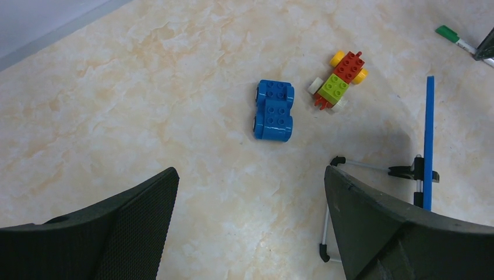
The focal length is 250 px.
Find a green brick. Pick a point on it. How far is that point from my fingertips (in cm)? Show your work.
Where the fingertips would meet: at (251, 172), depth ≈ 14.9 cm
Green brick: at (333, 88), depth ≈ 37.4 cm
Forward = object depth − fingertip depth = 37.4 − 14.9 = 22.5 cm
Right of the fingertips ≈ 12.3 cm
Down from the fingertips ≈ -9.5 cm
Total distance = √(forward² + right² + down²) = √(22.5² + 12.3² + (-9.5)²) = 27.3 cm
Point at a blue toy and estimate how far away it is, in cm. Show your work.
Pixel: (275, 94)
Edge pixels: (257, 109), (290, 112)
Apparent span = √((290 − 257)² + (112 − 109)²) = 33 px
True span ≈ 4.9 cm
Distance = focal length × true span ÷ apparent span = 250 × 4.9 ÷ 33 = 37.1 cm
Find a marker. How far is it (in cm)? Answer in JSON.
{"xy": [445, 31], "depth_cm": 46.0}
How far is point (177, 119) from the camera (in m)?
0.39
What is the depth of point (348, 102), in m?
0.42
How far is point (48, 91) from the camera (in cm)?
38.0
